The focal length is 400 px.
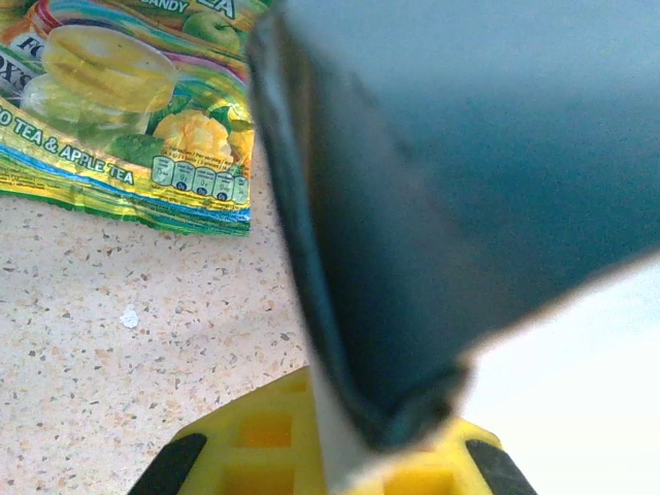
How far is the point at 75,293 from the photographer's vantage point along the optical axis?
177 millimetres

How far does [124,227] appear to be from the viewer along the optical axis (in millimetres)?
186

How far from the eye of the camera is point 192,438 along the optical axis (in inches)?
2.45

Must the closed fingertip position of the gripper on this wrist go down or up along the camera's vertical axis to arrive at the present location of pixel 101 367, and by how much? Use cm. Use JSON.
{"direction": "down", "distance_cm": 2.0}

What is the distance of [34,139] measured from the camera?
0.510 feet

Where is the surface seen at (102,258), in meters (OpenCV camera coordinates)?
(-0.104, 0.005, 0.182)

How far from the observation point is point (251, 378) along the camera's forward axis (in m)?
0.196

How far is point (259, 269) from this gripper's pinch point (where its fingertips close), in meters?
0.118

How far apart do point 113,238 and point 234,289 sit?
60mm

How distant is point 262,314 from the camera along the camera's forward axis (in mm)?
201

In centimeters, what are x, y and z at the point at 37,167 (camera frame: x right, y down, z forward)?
(-11.7, -3.2, 15.9)

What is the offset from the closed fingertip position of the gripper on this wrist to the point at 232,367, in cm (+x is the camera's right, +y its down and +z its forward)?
(-4.9, 2.4, 10.1)

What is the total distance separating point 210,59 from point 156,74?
0.076 feet

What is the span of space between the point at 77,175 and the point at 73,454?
0.390ft

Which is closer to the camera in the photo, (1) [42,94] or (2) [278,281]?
(1) [42,94]

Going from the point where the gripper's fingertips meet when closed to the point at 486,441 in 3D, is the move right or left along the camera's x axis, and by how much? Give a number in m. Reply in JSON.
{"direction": "right", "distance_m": 0.023}

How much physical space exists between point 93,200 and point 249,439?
14.5cm

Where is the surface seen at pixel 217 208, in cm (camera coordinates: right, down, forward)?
(-4.9, -1.6, 17.4)

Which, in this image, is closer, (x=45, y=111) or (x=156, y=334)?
(x=45, y=111)

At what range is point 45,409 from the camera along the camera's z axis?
17.0 centimetres

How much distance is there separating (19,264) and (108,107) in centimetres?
8.0

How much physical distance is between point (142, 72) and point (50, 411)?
14.8 cm

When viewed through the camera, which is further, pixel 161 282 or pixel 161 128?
pixel 161 282

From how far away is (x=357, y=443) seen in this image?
62mm

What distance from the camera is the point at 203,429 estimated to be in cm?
6.5
